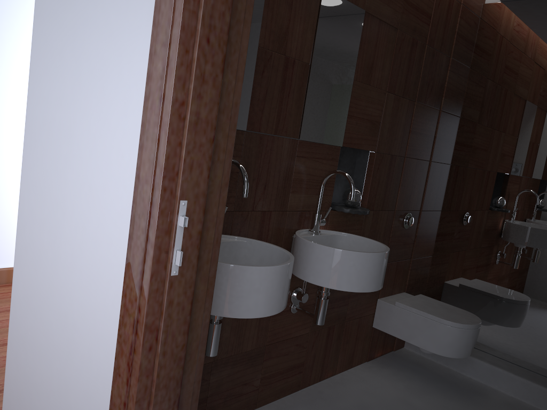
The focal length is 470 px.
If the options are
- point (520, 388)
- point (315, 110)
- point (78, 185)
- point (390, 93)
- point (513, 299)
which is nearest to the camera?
point (78, 185)

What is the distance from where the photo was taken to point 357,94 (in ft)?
7.54

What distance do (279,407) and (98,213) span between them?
5.24ft

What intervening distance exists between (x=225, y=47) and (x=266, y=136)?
3.57ft

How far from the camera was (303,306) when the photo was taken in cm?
233

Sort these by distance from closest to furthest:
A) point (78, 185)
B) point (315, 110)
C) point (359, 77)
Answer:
point (78, 185), point (315, 110), point (359, 77)

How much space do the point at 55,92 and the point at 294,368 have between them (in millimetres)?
1738

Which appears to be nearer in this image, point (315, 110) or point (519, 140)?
point (315, 110)

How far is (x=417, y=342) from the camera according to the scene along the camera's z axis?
2.67 m

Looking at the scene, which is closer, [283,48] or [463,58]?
[283,48]

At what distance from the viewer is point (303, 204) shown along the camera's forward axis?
7.12ft

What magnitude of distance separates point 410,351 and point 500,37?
2.11 metres

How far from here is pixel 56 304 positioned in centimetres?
122

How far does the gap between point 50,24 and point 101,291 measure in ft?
2.40

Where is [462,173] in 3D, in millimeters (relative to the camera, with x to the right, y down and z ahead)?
(1250, -210, 3126)

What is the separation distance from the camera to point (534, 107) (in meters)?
2.83

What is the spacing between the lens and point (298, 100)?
2.01 meters

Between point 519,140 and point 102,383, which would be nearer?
point 102,383

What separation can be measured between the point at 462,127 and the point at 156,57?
9.01 feet

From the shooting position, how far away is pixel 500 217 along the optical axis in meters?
2.96

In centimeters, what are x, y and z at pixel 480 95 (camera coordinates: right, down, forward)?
(133, -70, 305)

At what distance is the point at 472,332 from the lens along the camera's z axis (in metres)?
2.56

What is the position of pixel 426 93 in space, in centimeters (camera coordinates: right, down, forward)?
(89, -65, 276)
